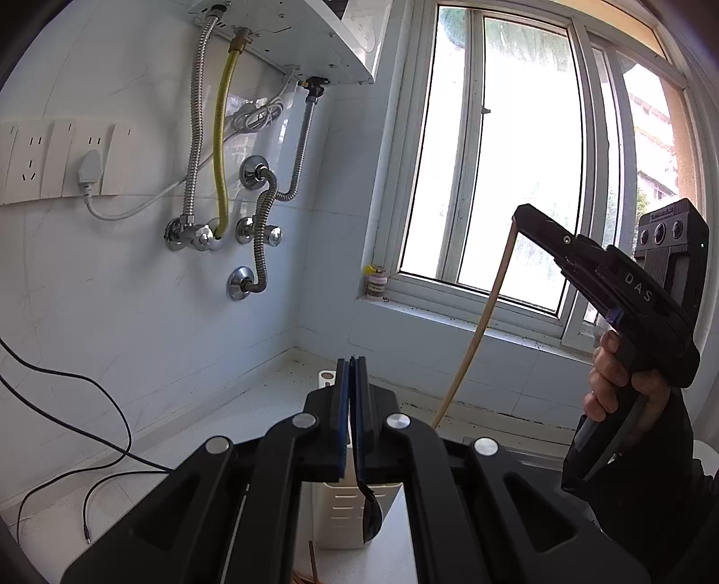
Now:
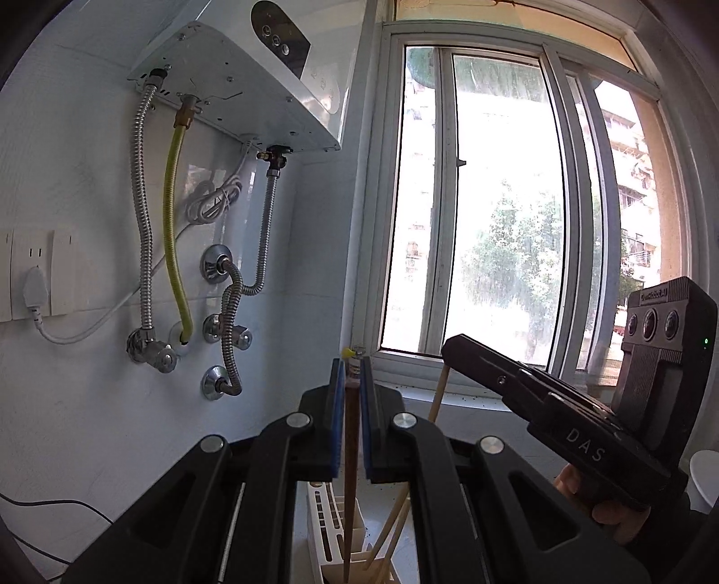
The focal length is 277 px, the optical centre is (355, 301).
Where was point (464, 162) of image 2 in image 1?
[488, 110]
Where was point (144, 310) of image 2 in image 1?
[187, 197]
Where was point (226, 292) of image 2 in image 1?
[260, 197]
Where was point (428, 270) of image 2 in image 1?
[450, 201]
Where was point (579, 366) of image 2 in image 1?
[586, 317]
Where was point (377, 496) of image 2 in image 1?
hidden
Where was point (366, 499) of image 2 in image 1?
hidden
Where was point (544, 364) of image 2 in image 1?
[554, 308]
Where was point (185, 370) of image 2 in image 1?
[215, 264]
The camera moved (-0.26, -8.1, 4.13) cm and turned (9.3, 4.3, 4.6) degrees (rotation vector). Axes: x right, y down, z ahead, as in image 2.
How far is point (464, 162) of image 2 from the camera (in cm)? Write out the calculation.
Match in image 1: (488, 110)
Lens distortion: too large to triangulate
Depth by eye ≈ 58.4 cm
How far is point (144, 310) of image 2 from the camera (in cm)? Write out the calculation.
Match in image 1: (187, 197)
Lens distortion: too large to triangulate
Depth by eye ≈ 26.1 cm
